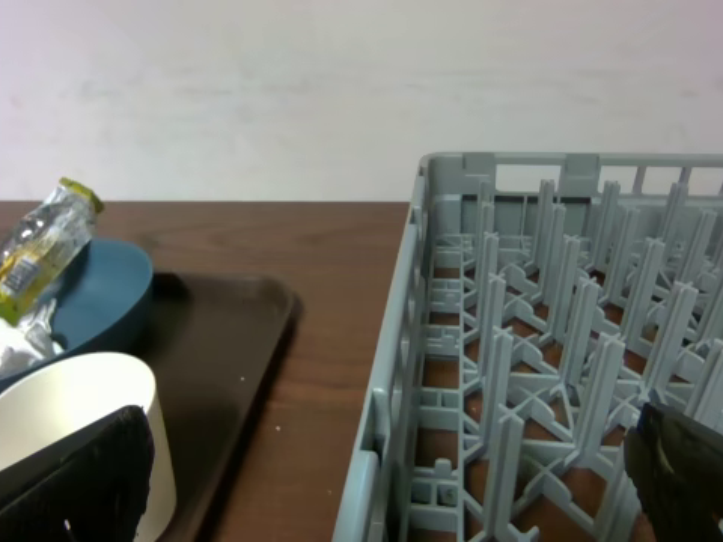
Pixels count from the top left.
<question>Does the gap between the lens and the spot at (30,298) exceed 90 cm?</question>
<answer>No.</answer>
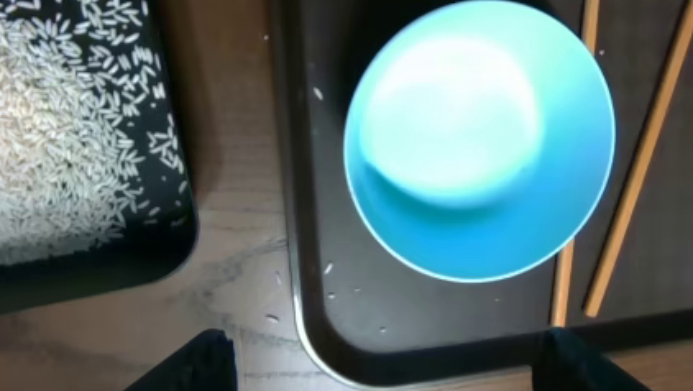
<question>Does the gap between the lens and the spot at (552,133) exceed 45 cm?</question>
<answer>No.</answer>
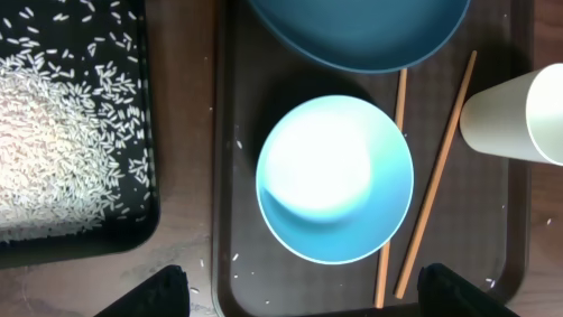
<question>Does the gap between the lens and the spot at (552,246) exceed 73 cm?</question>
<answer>No.</answer>
